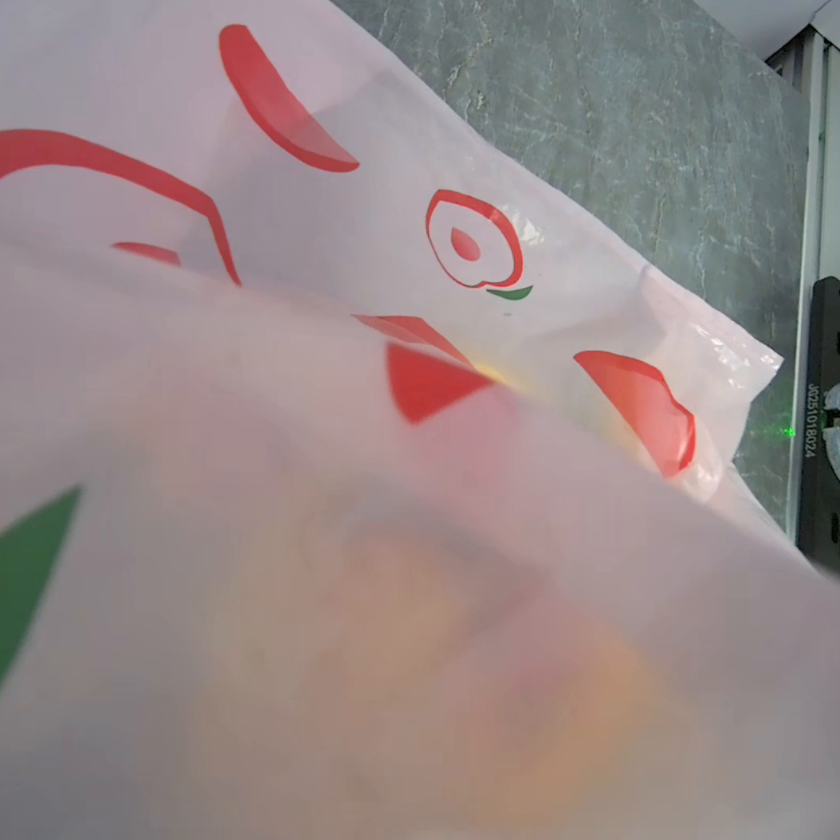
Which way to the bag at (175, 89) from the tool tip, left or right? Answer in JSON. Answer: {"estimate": "left"}
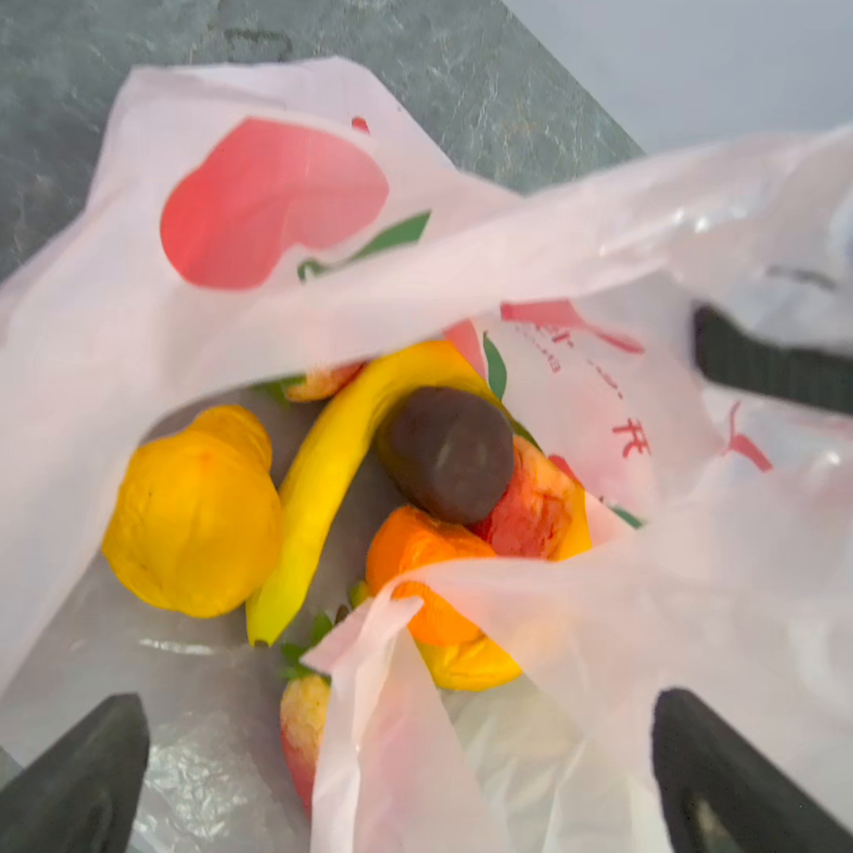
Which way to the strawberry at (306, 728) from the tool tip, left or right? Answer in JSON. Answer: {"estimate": "left"}
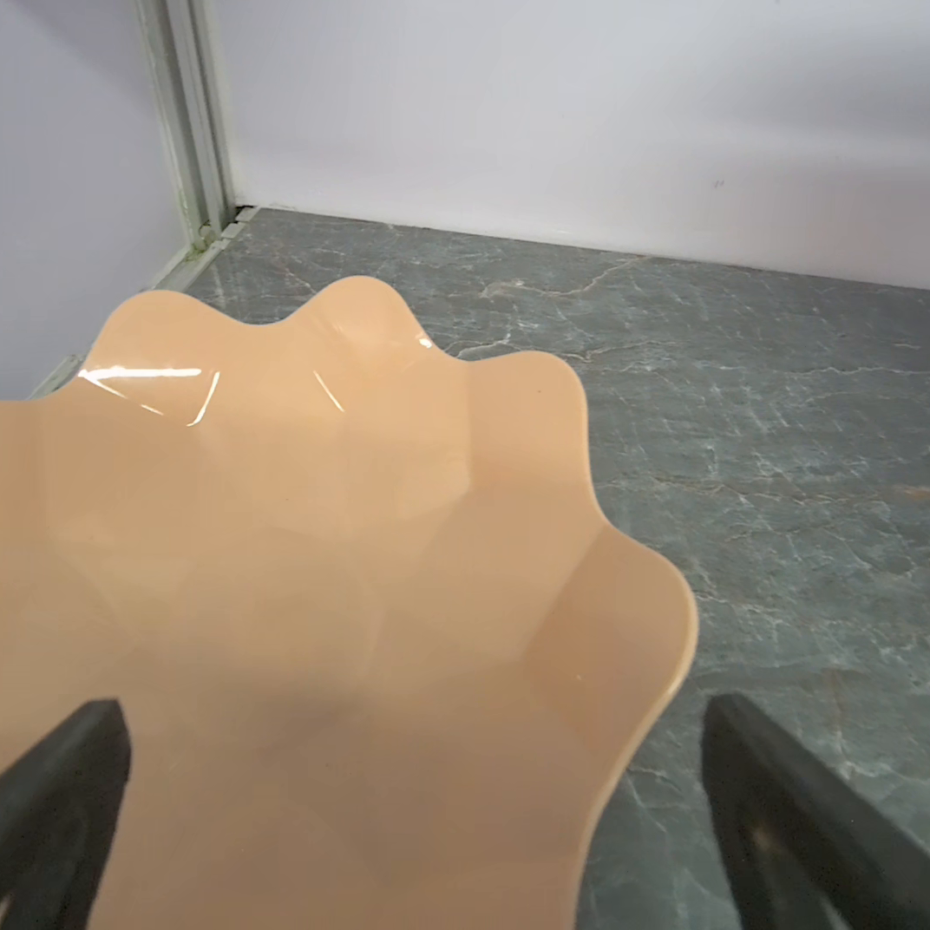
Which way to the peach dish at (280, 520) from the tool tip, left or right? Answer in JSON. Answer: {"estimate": "left"}
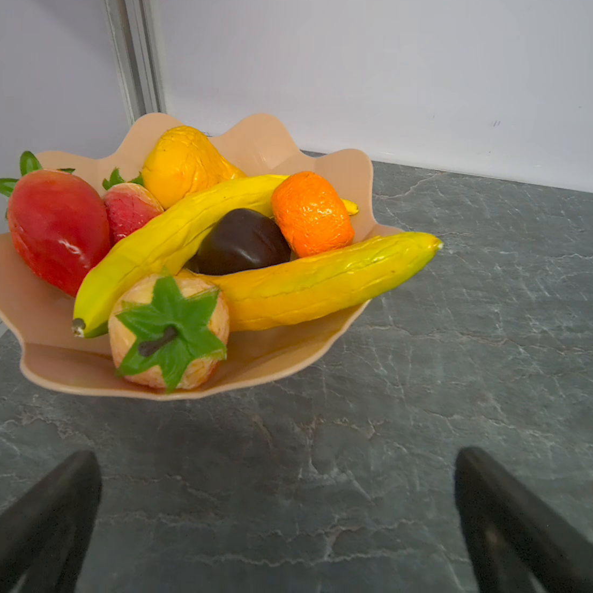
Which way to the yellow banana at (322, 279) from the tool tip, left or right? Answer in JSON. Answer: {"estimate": "right"}
